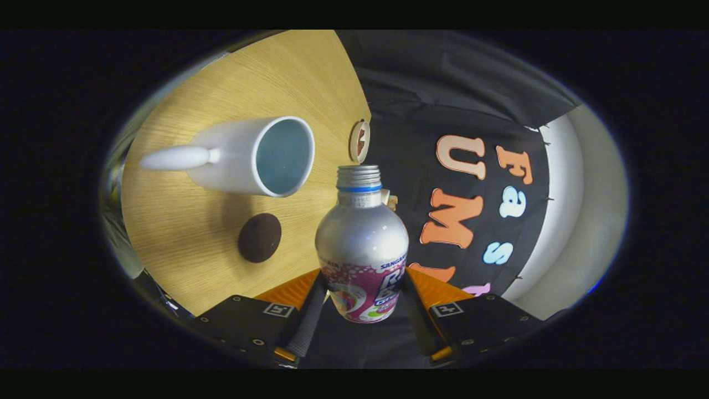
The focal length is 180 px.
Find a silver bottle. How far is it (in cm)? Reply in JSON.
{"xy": [360, 236], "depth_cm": 10.2}
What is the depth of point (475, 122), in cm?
91.0
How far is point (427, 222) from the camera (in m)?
0.912
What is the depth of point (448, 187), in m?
0.920
